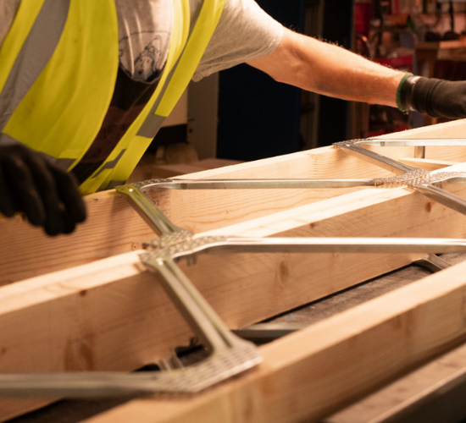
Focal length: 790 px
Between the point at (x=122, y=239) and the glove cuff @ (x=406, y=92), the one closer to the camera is the point at (x=122, y=239).
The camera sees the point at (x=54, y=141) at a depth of 1.2 metres.
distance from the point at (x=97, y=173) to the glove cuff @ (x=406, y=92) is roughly 0.7 metres
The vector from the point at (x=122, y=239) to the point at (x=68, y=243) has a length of 0.1 metres.
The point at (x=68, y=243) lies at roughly 1.1 metres from the camera.
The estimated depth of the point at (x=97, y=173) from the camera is 1.2 metres.
